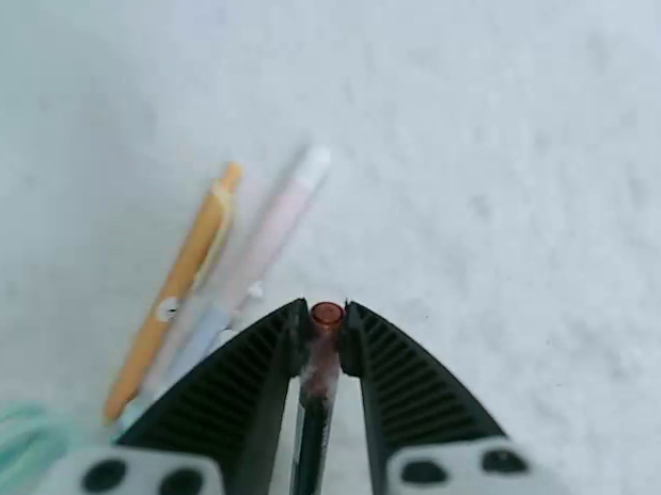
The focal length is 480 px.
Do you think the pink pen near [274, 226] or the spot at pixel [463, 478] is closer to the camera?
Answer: The spot at pixel [463, 478]
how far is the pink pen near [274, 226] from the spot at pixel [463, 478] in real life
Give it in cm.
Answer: 15.8 cm
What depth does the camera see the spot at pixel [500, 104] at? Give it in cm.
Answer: 19.0 cm
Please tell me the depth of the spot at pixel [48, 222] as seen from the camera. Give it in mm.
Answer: 238 mm
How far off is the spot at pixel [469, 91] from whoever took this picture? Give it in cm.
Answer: 19.1 cm
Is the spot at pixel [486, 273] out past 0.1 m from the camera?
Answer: Yes
